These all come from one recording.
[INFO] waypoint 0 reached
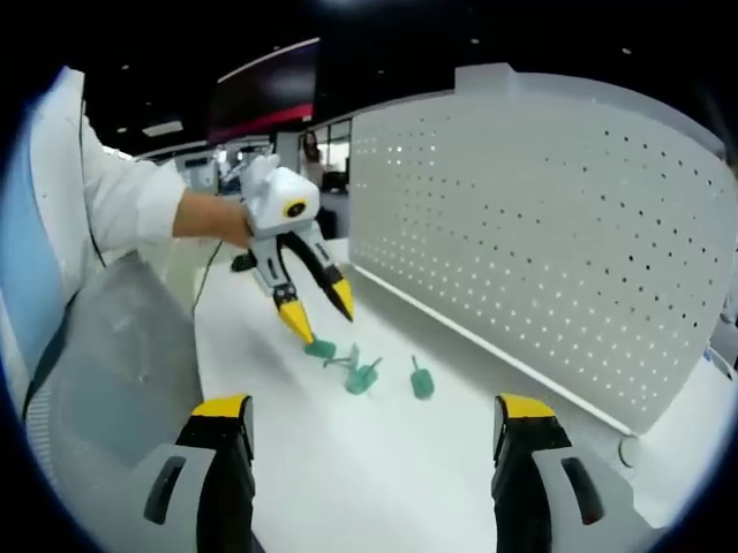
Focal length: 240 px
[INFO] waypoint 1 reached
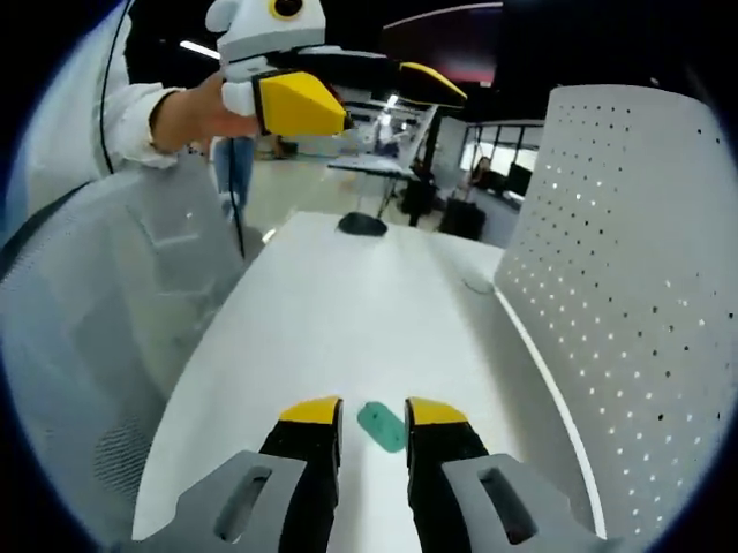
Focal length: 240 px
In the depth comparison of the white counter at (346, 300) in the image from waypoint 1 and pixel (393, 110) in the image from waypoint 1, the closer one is the white counter at (346, 300) in the image from waypoint 1.
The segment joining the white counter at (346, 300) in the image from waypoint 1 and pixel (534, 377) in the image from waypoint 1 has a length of two hundred fifty-one millimetres.
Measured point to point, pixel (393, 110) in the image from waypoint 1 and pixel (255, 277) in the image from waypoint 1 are five thousand eight hundred thirty millimetres apart.
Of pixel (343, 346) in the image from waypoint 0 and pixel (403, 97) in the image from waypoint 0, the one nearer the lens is pixel (343, 346) in the image from waypoint 0.
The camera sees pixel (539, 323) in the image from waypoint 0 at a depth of two hundred sixty-six millimetres.
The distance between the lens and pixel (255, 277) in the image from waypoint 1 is two hundred ninety-five millimetres.
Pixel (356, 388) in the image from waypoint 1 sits one hundred ninety-four millimetres from the camera.
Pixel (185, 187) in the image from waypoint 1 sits one hundred ninety-six millimetres from the camera.
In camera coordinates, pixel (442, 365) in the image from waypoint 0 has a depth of three hundred fourteen millimetres.
